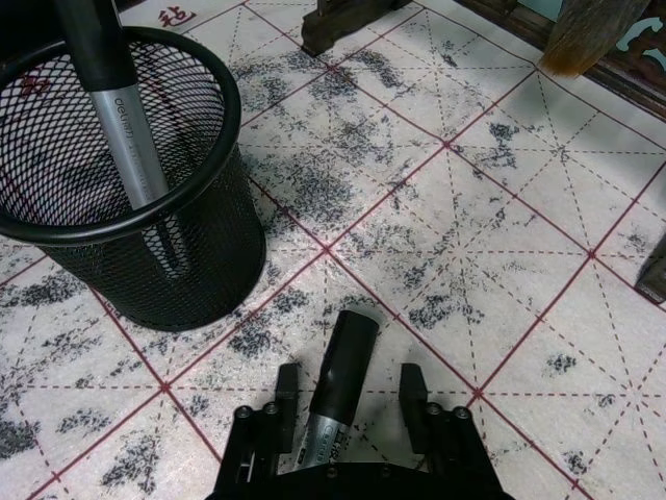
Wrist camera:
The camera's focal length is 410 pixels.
Find a marker and give the pixel. Answer: [340, 365]
Find the depth of point [79, 475]. Use meters. Tell me briefly. Answer: About 0.166 m.
